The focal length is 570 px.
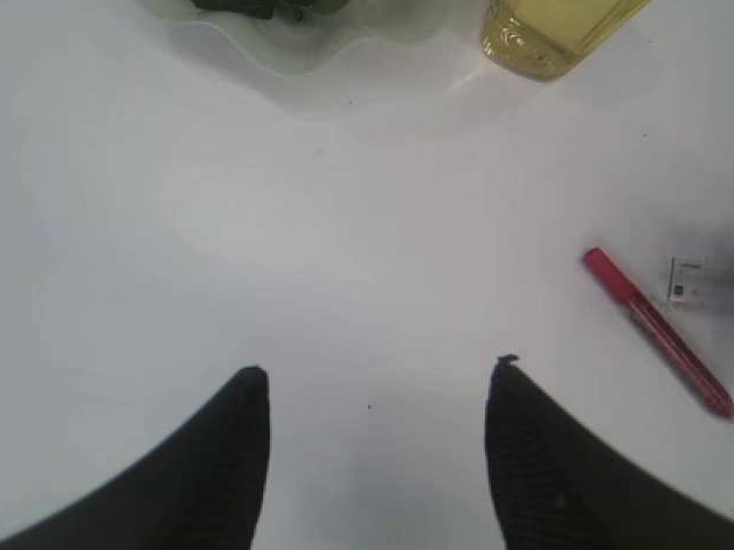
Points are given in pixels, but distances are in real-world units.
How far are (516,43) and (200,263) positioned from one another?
0.715 feet

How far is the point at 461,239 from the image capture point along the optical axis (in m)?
0.34

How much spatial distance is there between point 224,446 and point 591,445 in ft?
0.18

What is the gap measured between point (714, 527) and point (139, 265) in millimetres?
299

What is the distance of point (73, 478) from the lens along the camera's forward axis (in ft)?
1.01

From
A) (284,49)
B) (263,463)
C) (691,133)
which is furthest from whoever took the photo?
(691,133)

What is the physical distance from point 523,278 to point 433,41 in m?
0.15

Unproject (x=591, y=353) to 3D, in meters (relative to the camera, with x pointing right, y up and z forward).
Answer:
(0.132, -0.046, 0.340)

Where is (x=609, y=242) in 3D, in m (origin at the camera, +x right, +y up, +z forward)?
(0.145, 0.020, 0.345)

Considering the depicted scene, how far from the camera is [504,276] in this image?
337mm

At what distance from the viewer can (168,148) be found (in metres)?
0.32

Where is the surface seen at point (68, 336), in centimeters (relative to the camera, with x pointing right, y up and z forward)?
(-15.9, -3.3, 31.0)

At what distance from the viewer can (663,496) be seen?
75 mm

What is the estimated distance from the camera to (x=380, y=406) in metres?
0.33

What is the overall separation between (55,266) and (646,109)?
1.160ft

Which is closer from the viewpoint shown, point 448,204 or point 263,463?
point 263,463

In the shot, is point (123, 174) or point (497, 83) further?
point (497, 83)

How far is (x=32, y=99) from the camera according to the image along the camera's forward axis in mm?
313

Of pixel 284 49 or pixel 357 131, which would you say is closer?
pixel 284 49

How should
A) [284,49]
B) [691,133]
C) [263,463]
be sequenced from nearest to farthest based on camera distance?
[263,463] → [284,49] → [691,133]

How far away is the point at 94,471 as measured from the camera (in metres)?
0.31

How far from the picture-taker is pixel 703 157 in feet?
1.16

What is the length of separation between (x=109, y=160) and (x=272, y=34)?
0.11m
